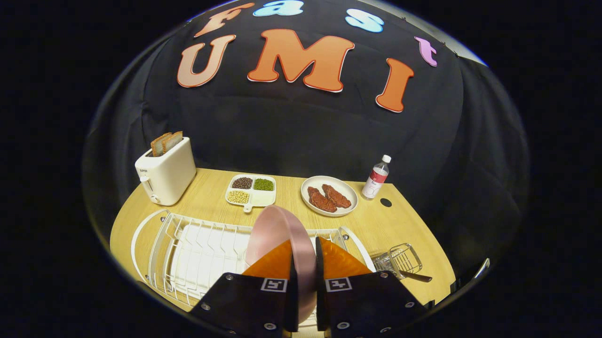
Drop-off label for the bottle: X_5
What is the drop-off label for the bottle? X_5
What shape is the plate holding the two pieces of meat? Round
What is the depth value of the light wooden table seen at (x=404, y=220) in inches? 17.1 inches.
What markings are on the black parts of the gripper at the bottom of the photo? They have small square black and white markers on them.
Estimate depth: the red label seen at (x=376, y=177). I need it in inches. 18.5 inches.
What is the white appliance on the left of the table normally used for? It is used for toasting slices of bread.
Quick one: depth of the spot at pixel (x=235, y=242) in inches? 10.9 inches.
Can you tell how far the spot at pixel (x=241, y=206) is from the camera in inches? 15.4 inches.
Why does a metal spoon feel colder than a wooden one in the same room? Metal conducts heat away from your hand faster than wood does.
